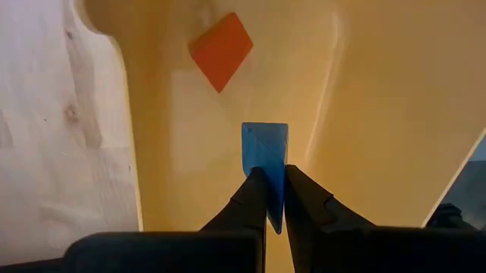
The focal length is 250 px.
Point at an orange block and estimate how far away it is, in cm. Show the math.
Pixel: (221, 50)
Opposite edges: (201, 70), (247, 34)
Apparent span = sqrt((247 - 201)**2 + (70 - 34)**2) = 58 px
True span ~ 4.5 cm
Distance from the camera = focal length * true span / apparent span = 250 * 4.5 / 58 = 19.4 cm
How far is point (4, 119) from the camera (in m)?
0.173
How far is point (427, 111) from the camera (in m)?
0.153
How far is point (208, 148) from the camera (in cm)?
23.2
